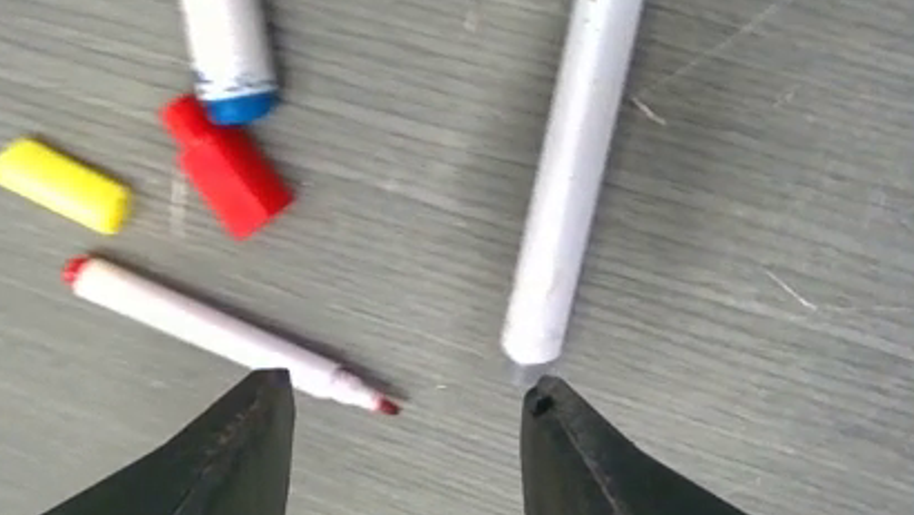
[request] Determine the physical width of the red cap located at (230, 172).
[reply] Looks like 0.6 inches.
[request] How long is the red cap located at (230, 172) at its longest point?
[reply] close to 1.3 inches
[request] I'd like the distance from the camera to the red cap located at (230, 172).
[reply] About 8.2 inches from the camera.
